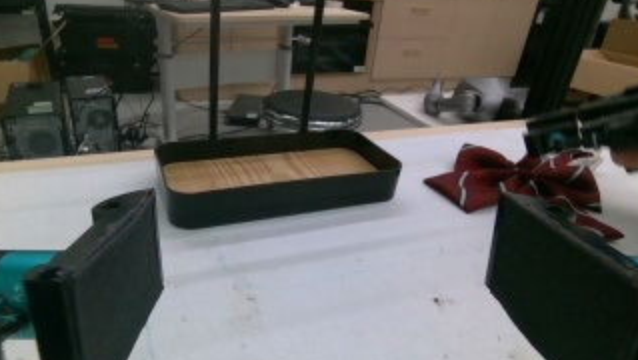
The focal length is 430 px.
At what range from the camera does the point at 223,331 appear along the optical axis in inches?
9.01

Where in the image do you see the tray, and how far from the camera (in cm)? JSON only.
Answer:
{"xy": [279, 203], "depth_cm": 33.5}

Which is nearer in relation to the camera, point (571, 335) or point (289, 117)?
point (571, 335)

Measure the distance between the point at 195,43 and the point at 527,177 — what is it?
2.02 meters

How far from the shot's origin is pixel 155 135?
210.1cm

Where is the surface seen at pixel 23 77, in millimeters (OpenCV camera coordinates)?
(-1431, -501, 1974)

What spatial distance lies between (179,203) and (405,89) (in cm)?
305.8

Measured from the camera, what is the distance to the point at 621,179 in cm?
51.6

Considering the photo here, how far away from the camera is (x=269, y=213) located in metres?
0.34

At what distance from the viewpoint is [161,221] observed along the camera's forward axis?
1.044 feet

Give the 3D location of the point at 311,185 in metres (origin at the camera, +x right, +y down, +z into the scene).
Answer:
(-0.007, 0.004, 0.340)

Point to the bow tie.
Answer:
(515,175)

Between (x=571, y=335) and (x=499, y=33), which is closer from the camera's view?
(x=571, y=335)

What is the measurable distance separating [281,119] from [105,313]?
125.9 centimetres

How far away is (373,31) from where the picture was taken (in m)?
2.93

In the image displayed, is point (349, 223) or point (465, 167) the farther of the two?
point (465, 167)

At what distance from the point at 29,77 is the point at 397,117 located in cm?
204.9

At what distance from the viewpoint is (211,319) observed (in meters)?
0.23

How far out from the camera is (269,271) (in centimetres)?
28.1
